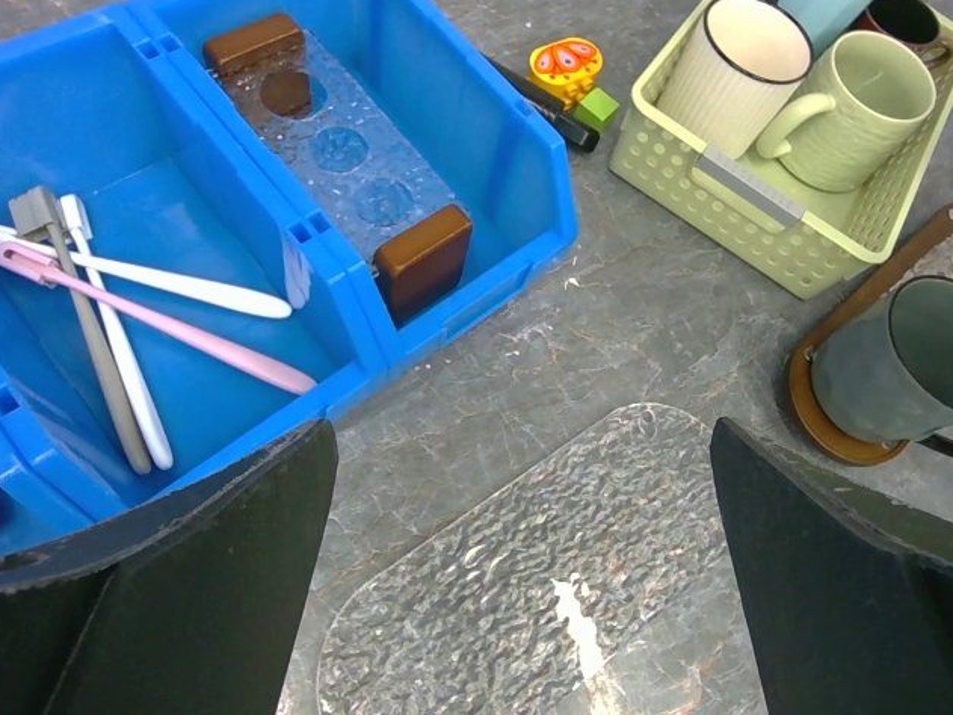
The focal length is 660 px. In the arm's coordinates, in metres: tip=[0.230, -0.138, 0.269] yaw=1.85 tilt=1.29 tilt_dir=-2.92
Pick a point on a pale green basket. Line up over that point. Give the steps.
Pale green basket: pixel (811, 235)
Spot straight below the gripper: (436, 557)
Offset right in the picture ≈ 0.240 m
Offset up in the picture ≈ 0.208 m
Picture right, in the arm's axes = (cos(yaw), sin(yaw)) = (cos(1.85), sin(1.85)) = (-0.276, 0.961)
Picture up, in the arm's axes = (-sin(yaw), cos(yaw)) = (-0.961, -0.276)
Move = offset right · picture right + offset up · picture up = 0.240 · (-0.276, 0.961) + 0.208 · (-0.961, -0.276) = (-0.266, 0.173) m
Target = tip + move = (0.230, -0.138) + (-0.266, 0.173) = (-0.036, 0.035) m
Distance to move = √((-0.266)² + 0.173²) = 0.317 m
Lined up already (within 0.02 m)? 0.317 ≥ 0.02, so no
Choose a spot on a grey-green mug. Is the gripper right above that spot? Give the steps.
Grey-green mug: pixel (932, 363)
Spot straight below the gripper: (436, 557)
Offset right in the picture ≈ 0.322 m
Offset up in the picture ≈ 0.123 m
Picture right, in the arm's axes = (cos(yaw), sin(yaw)) = (cos(1.85), sin(1.85)) = (-0.276, 0.961)
Picture up, in the arm's axes = (-sin(yaw), cos(yaw)) = (-0.961, -0.276)
Move = offset right · picture right + offset up · picture up = 0.322 · (-0.276, 0.961) + 0.123 · (-0.961, -0.276) = (-0.207, 0.275) m
Target = tip + move = (0.230, -0.138) + (-0.207, 0.275) = (0.023, 0.137) m
Distance to move = √((-0.207)² + 0.275²) = 0.344 m
Lined up (within 0.02 m)? 0.344 ≥ 0.02, so no
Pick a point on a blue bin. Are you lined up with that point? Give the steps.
Blue bin: pixel (86, 111)
Spot straight below the gripper: (436, 557)
Offset right in the picture ≈ -0.216 m
Offset up in the picture ≈ 0.234 m
Picture right, in the arm's axes = (cos(yaw), sin(yaw)) = (cos(1.85), sin(1.85)) = (-0.276, 0.961)
Picture up, in the arm's axes = (-sin(yaw), cos(yaw)) = (-0.961, -0.276)
Move = offset right · picture right + offset up · picture up = -0.216 · (-0.276, 0.961) + 0.234 · (-0.961, -0.276) = (-0.165, -0.272) m
Target = tip + move = (0.230, -0.138) + (-0.165, -0.272) = (0.065, -0.410) m
Distance to move = √((-0.165)² + (-0.272)²) = 0.318 m
Lined up (within 0.02 m)? 0.318 ≥ 0.02, so no
